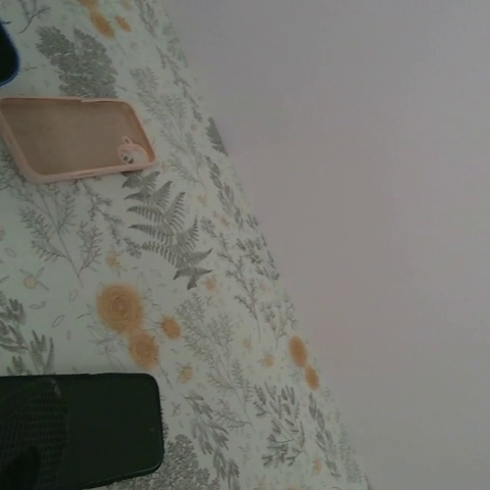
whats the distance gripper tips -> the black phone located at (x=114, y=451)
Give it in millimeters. It measures 276 millimeters.
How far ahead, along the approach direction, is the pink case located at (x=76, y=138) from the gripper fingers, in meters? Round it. 0.33 meters in the pointing direction.
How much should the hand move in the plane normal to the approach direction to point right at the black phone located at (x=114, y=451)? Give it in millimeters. Go 124 millimeters to the left and 197 millimeters down.
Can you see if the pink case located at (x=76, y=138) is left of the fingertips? Yes.
